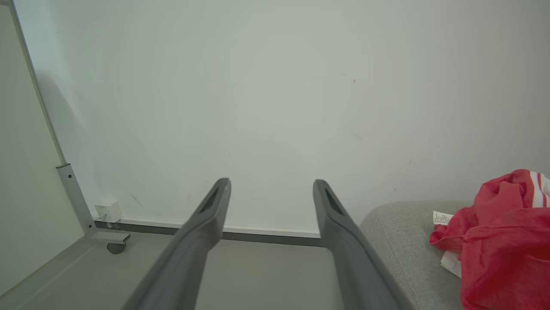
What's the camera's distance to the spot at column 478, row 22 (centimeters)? 48.5
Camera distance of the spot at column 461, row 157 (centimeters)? 61.4
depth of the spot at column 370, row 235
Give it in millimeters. 428
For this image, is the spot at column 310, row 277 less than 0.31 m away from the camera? no
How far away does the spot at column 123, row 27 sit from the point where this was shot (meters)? 0.651
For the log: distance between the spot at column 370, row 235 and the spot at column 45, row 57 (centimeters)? 124.3
